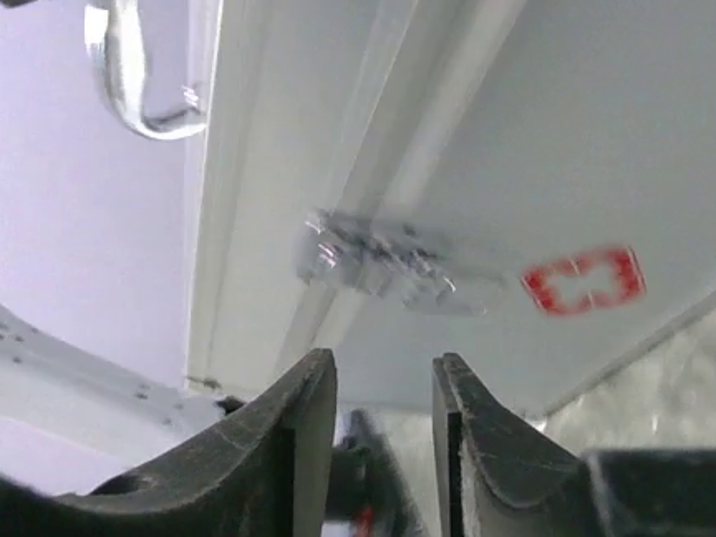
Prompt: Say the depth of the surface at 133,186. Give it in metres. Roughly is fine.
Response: 0.76

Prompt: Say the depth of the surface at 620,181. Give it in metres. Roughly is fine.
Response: 0.16

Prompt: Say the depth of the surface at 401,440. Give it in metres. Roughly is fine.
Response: 0.51

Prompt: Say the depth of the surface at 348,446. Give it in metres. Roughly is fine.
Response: 0.61

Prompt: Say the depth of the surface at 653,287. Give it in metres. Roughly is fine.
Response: 0.20

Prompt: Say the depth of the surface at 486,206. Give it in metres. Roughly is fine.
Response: 0.17

